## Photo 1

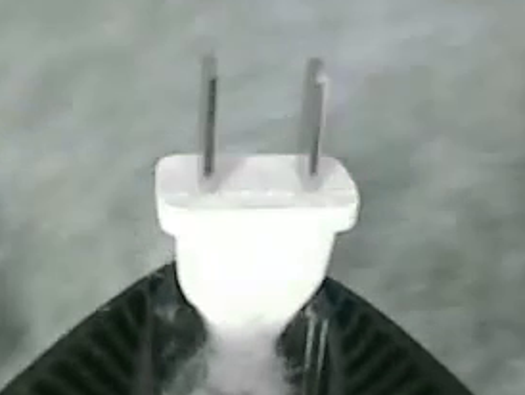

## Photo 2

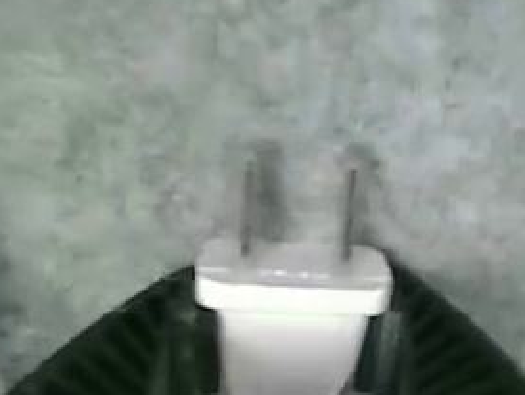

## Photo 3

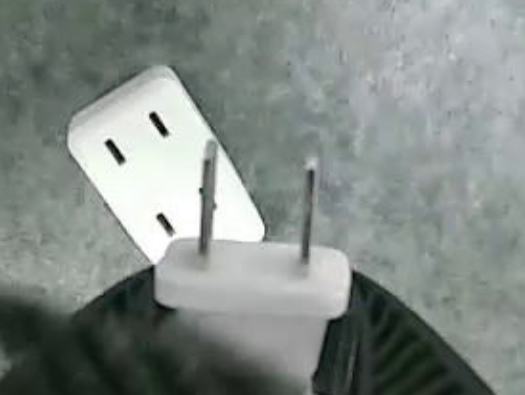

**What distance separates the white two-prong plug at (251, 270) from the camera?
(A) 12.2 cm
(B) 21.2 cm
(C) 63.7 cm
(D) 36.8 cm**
A

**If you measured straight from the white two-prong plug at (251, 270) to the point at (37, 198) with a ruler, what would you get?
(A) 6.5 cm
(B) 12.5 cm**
B

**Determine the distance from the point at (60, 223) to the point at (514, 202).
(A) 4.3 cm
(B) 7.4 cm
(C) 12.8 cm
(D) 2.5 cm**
C

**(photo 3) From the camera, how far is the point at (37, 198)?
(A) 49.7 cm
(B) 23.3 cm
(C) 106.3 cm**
B

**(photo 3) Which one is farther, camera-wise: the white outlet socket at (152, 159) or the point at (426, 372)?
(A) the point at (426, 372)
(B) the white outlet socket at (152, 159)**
B

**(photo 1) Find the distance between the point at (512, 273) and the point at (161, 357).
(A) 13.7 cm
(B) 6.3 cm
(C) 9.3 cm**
C

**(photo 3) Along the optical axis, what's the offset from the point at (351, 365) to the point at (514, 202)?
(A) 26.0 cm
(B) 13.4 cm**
B

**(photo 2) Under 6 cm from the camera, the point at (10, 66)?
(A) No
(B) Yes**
A

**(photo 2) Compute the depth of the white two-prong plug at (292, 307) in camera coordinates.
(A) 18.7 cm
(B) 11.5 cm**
B

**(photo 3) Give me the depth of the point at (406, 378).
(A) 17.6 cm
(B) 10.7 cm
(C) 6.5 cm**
B

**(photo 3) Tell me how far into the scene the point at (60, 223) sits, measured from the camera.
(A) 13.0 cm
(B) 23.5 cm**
B

